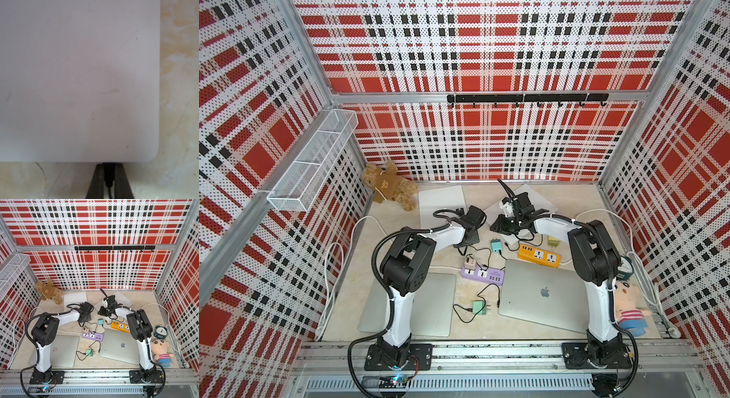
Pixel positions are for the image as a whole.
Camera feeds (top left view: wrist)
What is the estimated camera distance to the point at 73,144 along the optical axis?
0.273 feet

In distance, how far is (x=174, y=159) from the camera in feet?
0.307

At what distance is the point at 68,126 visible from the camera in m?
0.083

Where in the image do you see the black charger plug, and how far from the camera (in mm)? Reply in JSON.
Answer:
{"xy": [109, 173], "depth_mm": 91}

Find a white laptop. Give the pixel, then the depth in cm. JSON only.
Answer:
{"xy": [43, 77], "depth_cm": 8.5}

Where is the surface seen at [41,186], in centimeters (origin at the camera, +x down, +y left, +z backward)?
(6.2, 4.4, -9.9)

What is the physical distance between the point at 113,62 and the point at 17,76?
63 millimetres

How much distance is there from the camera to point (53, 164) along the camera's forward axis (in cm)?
9.8

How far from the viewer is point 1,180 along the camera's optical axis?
0.328 ft

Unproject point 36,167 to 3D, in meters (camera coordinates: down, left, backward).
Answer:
(0.049, 0.048, -0.099)

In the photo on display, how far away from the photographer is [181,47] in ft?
0.304

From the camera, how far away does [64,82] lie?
0.085 meters

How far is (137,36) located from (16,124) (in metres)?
0.097

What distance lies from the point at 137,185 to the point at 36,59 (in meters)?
0.113

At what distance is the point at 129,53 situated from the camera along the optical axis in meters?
0.082
